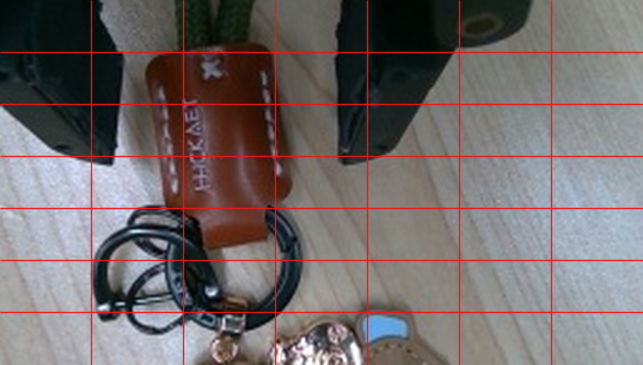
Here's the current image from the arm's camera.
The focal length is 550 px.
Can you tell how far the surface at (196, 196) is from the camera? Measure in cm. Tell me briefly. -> The camera is 10.4 cm from the surface at (196, 196).
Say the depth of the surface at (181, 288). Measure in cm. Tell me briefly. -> The depth is 10.8 cm.
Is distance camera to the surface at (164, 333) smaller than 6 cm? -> Nope.
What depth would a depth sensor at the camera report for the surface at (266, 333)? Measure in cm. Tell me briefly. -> 11.7 cm, roughly.
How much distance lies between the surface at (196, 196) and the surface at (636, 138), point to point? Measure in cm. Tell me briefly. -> Looks like 9.7 cm.
